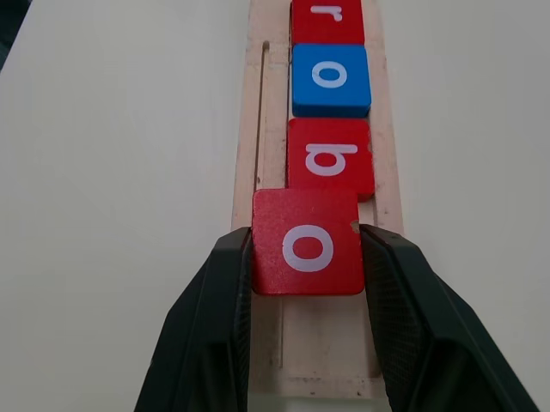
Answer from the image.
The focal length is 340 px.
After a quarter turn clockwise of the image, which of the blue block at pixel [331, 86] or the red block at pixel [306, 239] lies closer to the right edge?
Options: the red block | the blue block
the blue block
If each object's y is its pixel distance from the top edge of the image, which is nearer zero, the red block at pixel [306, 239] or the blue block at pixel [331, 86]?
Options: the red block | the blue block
the blue block
